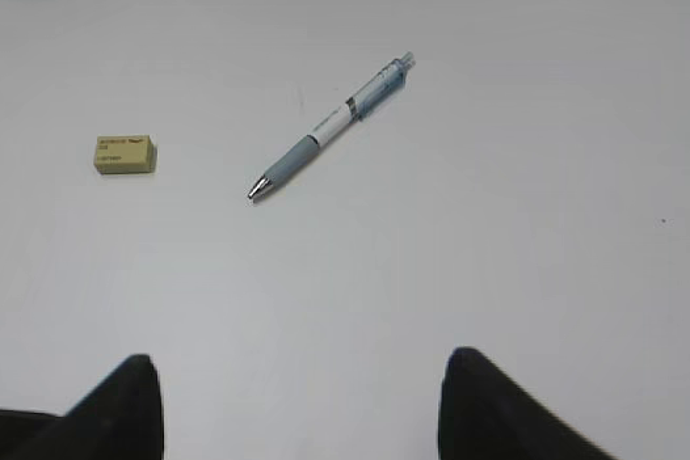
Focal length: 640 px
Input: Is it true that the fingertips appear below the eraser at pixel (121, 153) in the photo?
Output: Yes.
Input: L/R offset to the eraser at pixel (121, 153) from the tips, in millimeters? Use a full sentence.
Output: Relative to the jaws, the side-to-side position of the eraser at pixel (121, 153) is 104mm left.
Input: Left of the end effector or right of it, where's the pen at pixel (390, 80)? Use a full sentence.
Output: The side of the gripper that the pen at pixel (390, 80) is on is the right.
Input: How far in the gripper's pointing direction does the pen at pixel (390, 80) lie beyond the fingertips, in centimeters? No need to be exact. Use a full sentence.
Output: Ignoring sideways offset, the pen at pixel (390, 80) is ahead of the fingertips along the approach axis by 31cm.
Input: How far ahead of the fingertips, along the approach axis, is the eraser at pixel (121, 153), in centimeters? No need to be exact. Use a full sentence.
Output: In the gripper's forward direction, the gap from the tips to the eraser at pixel (121, 153) measures 28cm.
